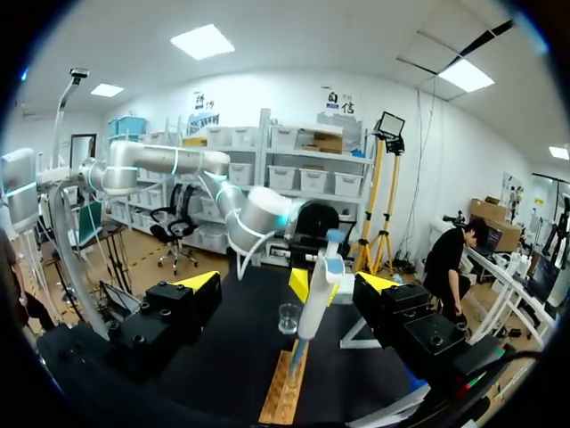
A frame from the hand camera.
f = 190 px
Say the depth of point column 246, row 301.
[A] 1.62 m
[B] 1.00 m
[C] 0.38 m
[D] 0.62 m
D
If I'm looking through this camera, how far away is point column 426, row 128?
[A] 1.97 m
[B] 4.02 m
A
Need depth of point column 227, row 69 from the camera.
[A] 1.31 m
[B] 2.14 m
B
